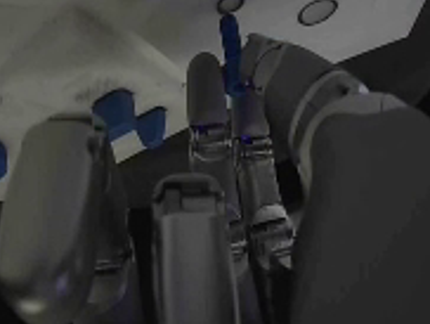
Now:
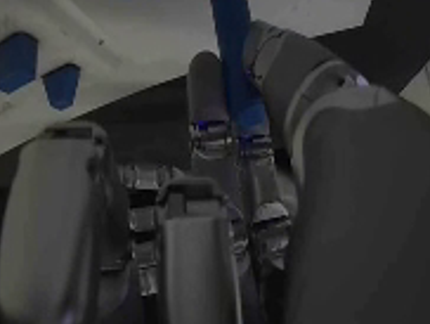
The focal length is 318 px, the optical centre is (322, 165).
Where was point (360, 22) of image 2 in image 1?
[405, 34]
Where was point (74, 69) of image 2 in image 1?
[161, 111]
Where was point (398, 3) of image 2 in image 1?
out of view
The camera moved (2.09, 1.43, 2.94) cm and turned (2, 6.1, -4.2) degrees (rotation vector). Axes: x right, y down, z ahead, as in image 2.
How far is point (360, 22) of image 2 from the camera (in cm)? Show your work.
Same point in image 1: (405, 34)
Lens distortion: too large to triangulate
Depth by eye ≈ 24.3 cm
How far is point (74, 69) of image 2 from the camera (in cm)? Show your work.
Same point in image 1: (161, 111)
Lens distortion: too large to triangulate
Depth by eye ≈ 14.6 cm
